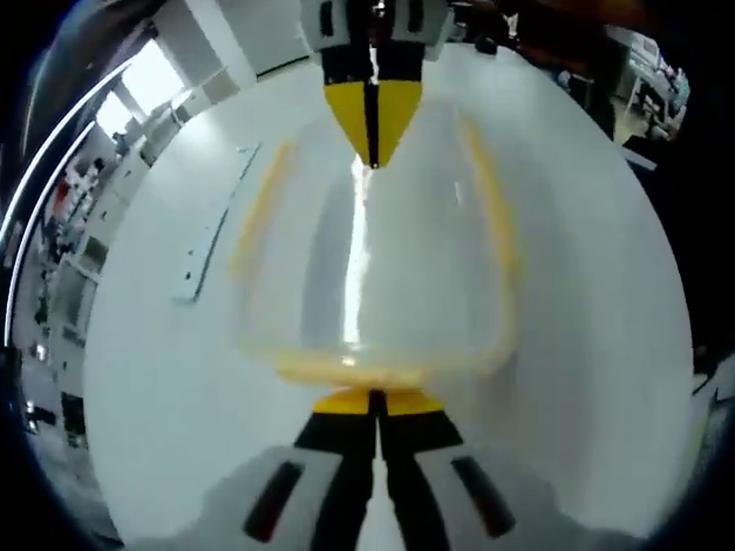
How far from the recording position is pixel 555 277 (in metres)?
0.153

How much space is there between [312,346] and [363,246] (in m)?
0.090

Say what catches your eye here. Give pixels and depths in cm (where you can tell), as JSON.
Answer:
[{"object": "clear storage box", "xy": [381, 262]}, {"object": "white perforated strip", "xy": [211, 238], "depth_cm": 26.1}]

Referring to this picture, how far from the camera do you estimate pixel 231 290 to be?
22.0cm

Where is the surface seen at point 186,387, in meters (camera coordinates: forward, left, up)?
(0.188, 0.190, -0.117)

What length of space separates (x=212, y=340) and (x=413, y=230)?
0.215 m

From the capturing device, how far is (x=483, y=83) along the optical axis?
29.2 centimetres

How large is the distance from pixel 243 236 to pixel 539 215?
299 mm

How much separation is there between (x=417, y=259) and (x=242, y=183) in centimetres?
26.4

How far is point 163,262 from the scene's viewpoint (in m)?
0.280

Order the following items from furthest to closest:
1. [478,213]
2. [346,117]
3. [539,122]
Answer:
[539,122]
[478,213]
[346,117]

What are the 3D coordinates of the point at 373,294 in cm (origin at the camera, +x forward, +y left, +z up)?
(18.5, -0.4, -1.4)

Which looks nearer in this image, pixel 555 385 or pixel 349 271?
pixel 555 385

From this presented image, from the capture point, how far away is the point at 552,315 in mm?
143

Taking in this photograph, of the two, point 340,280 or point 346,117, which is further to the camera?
point 340,280

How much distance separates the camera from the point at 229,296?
0.218 metres

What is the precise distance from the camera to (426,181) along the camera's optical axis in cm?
21.9

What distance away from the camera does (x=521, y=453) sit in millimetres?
110
